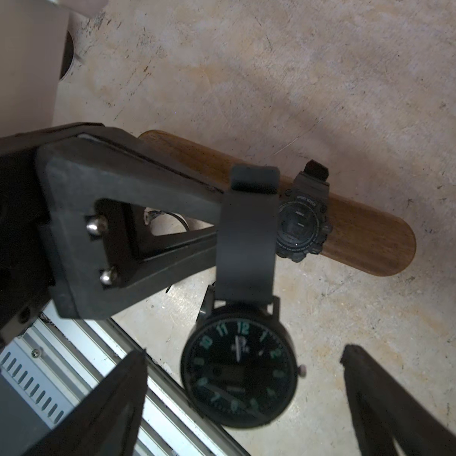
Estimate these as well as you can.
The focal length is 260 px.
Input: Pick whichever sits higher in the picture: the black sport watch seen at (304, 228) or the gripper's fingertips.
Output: The black sport watch seen at (304, 228) is higher in the picture.
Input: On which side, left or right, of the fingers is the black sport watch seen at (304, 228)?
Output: To grasp the black sport watch seen at (304, 228), the jaws have to slide right.
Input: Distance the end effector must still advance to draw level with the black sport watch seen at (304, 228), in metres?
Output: The forward offset of the black sport watch seen at (304, 228) from the gripper's fingertips along the gripper's axis is 0.112 metres.
